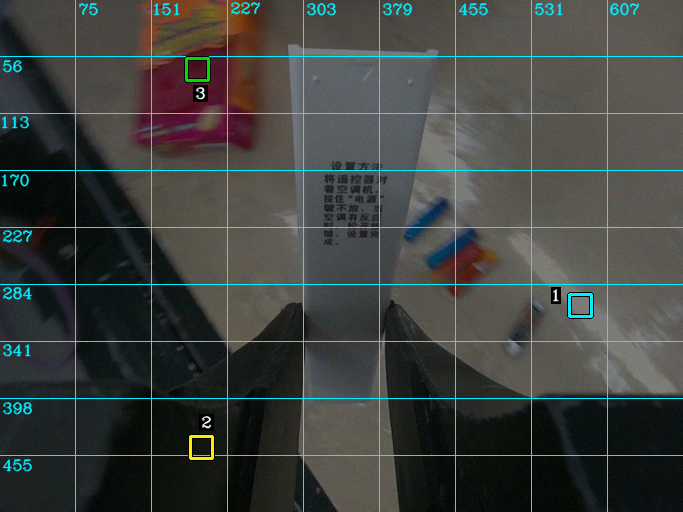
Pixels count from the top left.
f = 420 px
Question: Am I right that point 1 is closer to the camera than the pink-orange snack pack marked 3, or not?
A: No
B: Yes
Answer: B

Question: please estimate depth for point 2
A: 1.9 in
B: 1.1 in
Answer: A

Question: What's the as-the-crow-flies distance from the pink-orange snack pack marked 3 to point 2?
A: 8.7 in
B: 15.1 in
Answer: B

